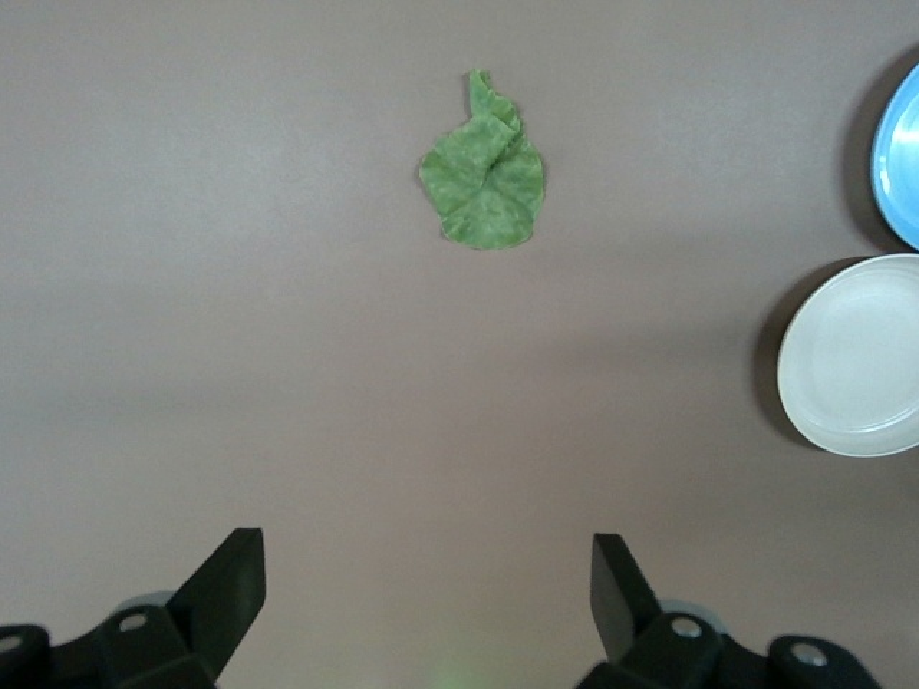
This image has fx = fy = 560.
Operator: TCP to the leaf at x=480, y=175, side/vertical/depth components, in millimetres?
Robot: 24 mm right, 187 mm up and 343 mm forward
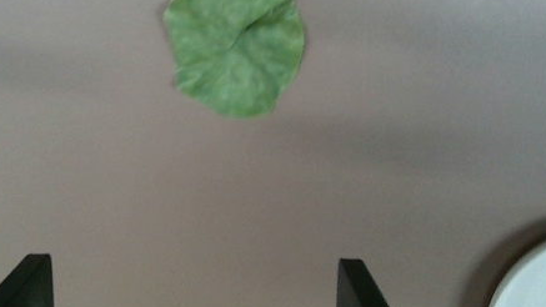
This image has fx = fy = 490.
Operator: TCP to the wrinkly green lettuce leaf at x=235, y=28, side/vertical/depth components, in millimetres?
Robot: 17 mm right, 98 mm up and 210 mm forward
